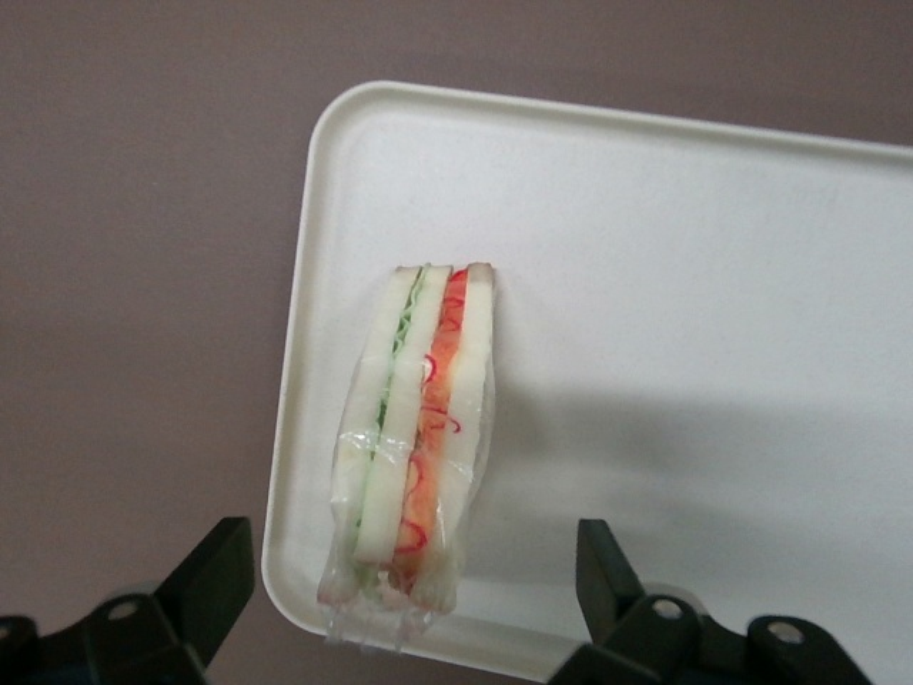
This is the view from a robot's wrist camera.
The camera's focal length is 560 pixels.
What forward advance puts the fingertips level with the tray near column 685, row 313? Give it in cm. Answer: Still 9.6 cm.
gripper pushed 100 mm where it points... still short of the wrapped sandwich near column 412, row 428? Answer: Nope
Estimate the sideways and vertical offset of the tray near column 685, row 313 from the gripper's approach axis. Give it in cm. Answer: You'd move 11.5 cm right and 5.4 cm up.
